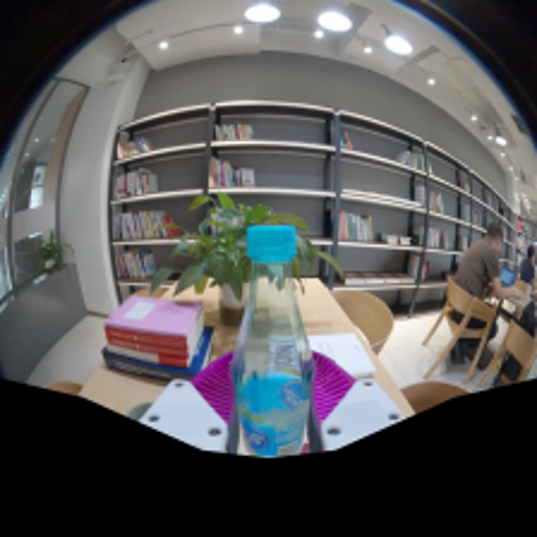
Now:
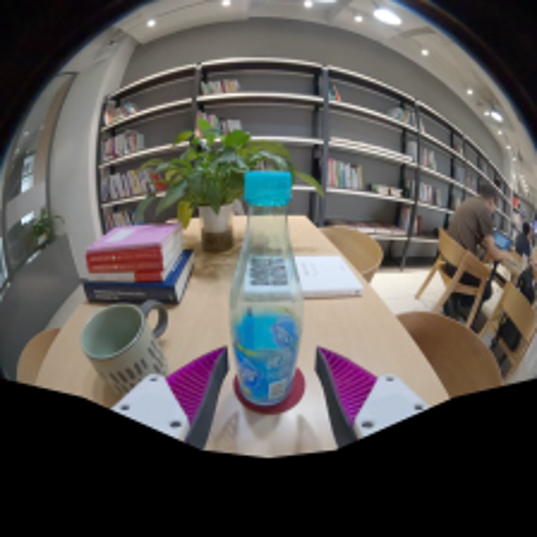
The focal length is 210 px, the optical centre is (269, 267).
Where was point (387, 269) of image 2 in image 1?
[395, 318]
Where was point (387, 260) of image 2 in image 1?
[396, 308]
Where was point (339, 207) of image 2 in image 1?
[349, 259]
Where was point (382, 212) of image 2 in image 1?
[391, 261]
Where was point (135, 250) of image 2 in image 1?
[159, 336]
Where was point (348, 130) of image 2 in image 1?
[359, 179]
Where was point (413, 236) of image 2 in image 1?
[421, 282]
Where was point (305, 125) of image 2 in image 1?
[317, 175]
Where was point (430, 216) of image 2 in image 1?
[437, 261]
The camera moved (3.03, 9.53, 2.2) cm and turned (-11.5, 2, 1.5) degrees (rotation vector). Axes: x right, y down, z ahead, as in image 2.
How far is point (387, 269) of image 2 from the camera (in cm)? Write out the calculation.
In image 1: (395, 318)
Lens distortion: too large to triangulate
Estimated depth ≈ 207.0 cm
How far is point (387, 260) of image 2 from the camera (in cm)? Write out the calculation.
In image 1: (396, 308)
Lens distortion: too large to triangulate
Estimated depth ≈ 220.6 cm
